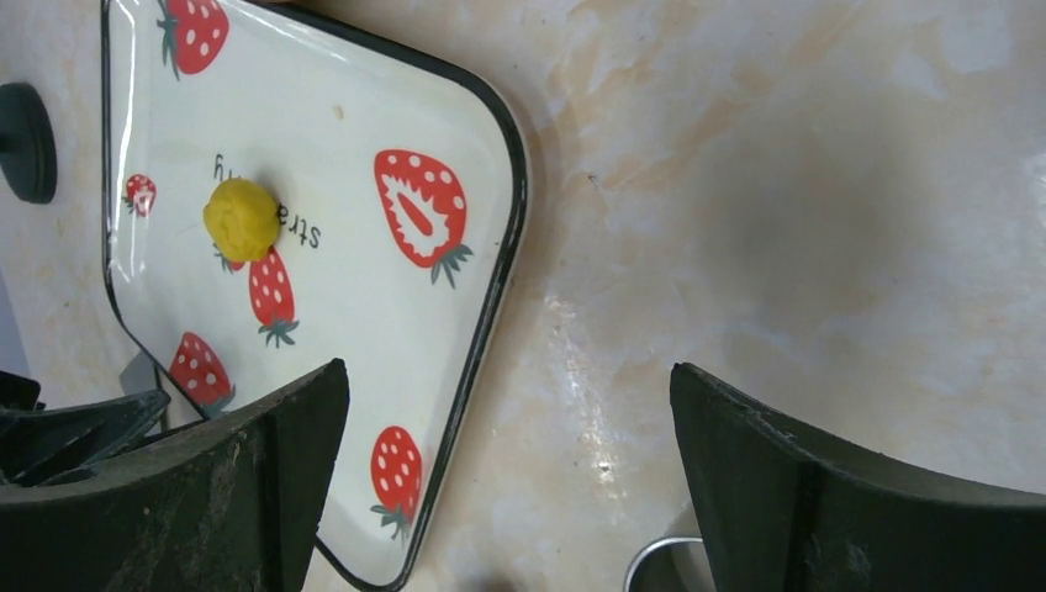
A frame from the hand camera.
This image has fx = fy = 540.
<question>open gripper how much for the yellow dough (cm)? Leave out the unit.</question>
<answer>3.9</answer>
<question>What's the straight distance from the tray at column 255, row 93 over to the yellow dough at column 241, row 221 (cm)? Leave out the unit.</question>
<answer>7.1</answer>
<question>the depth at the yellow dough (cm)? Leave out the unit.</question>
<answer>28.0</answer>
